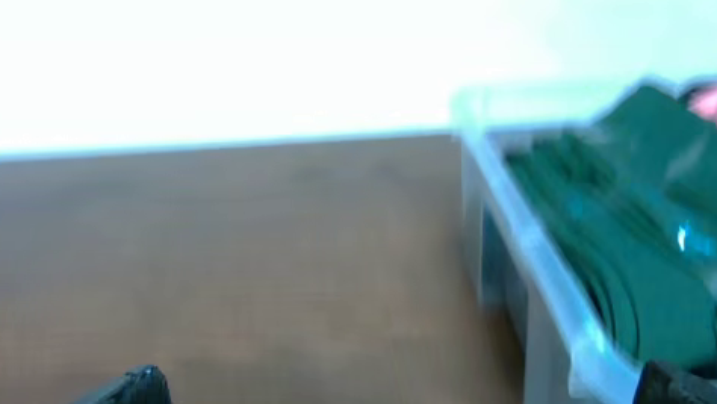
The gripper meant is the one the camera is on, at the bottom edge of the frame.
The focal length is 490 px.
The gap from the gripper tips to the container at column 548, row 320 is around 9.7 centimeters.
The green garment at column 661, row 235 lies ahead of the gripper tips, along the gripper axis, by 11.1 centimeters.
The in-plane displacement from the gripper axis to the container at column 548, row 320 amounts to 5.6 centimeters to the right and 3.8 centimeters down.
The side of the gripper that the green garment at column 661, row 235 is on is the right.
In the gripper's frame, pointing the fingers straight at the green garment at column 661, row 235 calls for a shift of 11.4 centimeters to the right and 2.7 centimeters down.
